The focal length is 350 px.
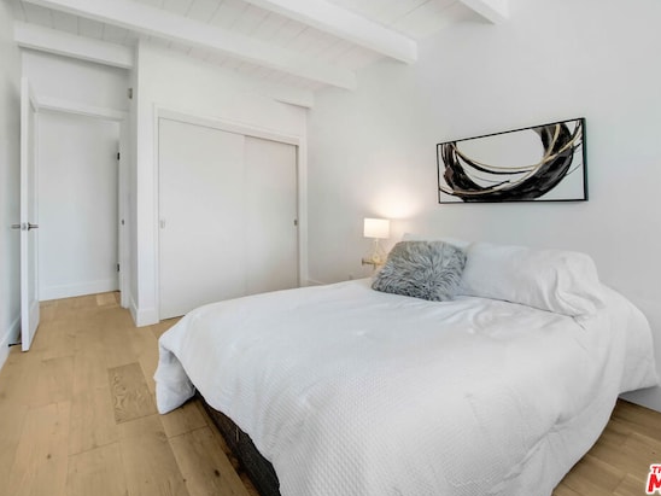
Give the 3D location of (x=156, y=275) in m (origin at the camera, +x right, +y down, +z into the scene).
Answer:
(-1.60, 0.25, 3.11)

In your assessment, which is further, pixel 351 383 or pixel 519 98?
pixel 519 98

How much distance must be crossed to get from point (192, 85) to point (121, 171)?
1212 millimetres

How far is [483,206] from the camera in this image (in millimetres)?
2513

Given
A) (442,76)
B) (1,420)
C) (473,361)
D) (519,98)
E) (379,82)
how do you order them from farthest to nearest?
(379,82) > (442,76) > (519,98) > (1,420) > (473,361)

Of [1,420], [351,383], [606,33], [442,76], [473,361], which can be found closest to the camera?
[351,383]

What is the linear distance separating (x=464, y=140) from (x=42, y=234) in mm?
4499

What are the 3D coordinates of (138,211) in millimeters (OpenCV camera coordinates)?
(-1701, -321, 2999)

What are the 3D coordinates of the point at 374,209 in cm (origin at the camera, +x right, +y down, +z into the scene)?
(42, -38, 339)

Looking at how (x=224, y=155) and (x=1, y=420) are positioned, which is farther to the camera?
(x=224, y=155)

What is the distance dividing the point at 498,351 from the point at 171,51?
3.41 meters

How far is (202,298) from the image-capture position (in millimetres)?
3475

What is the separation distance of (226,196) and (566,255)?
2970mm

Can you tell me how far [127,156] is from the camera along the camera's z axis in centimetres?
345

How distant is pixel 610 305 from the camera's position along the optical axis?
1.75 metres

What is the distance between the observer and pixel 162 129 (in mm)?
3116

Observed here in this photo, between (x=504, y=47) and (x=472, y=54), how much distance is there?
0.24m

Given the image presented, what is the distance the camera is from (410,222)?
303 centimetres

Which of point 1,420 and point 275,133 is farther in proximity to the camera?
point 275,133

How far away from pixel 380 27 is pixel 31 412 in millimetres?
3286

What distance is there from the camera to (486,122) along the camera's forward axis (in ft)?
8.11

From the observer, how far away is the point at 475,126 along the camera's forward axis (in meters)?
2.53

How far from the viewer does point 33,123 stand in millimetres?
2757
